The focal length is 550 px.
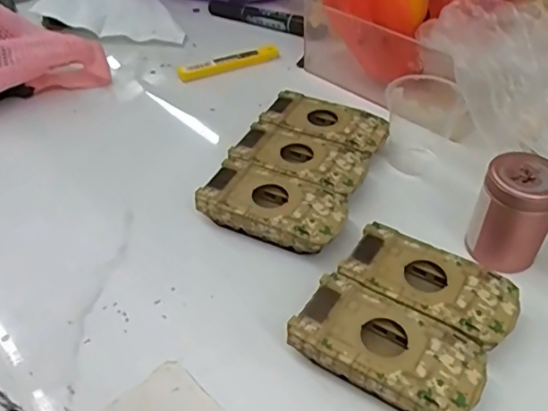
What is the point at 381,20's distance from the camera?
44.1 centimetres

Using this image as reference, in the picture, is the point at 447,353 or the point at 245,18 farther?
the point at 245,18

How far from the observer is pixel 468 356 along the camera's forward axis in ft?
0.934

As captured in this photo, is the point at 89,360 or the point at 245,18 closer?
the point at 89,360

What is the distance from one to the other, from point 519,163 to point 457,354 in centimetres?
12.4

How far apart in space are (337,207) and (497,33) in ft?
0.605

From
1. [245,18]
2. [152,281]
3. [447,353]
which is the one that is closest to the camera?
[447,353]

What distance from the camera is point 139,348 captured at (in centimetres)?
31.3

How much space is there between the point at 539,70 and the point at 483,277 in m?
0.165

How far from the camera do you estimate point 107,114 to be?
18.77 inches

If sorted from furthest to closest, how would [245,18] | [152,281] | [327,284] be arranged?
[245,18] > [152,281] > [327,284]

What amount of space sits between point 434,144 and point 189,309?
0.235 meters

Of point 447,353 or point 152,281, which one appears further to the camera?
point 152,281

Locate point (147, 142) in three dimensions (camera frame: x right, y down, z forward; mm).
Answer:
(-100, -50, 438)

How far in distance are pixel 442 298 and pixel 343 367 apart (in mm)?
71

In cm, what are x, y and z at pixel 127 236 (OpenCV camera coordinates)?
(-10.0, 2.1, 37.8)

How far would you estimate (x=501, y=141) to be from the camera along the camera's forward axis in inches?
14.98

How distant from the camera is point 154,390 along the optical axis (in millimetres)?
295

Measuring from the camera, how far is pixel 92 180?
0.430 meters

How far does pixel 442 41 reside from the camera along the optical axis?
1.330 ft

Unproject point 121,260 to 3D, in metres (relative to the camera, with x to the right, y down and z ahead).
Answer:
(-0.101, 0.036, 0.364)

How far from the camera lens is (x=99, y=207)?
395mm

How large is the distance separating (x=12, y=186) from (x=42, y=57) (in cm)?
11.8
